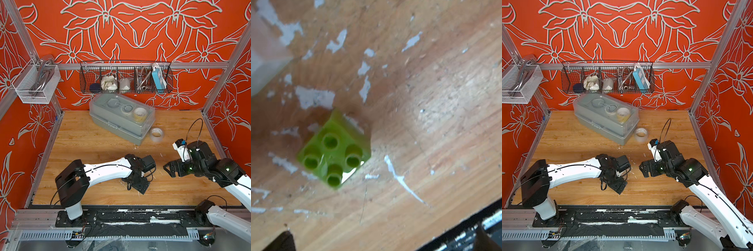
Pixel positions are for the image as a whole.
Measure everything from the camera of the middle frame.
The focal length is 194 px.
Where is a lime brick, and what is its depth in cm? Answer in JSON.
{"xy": [334, 150], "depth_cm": 10.5}
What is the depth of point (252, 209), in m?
0.140
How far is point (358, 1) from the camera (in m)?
0.102
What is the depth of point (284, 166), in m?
0.130
